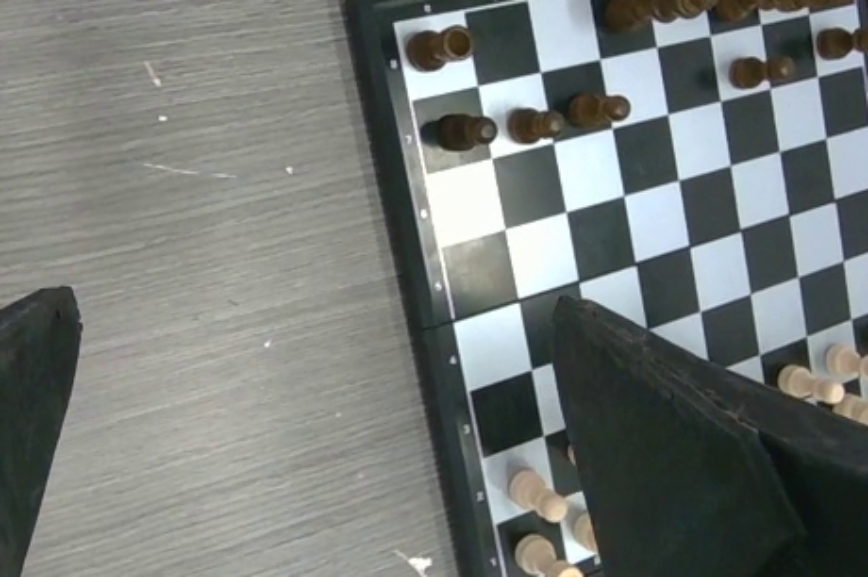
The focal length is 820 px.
State whether the board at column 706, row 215 appears left or right of the gripper. Answer in JSON.
=> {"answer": "right"}
Suppose you drive the end effector forward by 3 inches. Would you still come up short of the board? Answer in JSON.
=> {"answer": true}
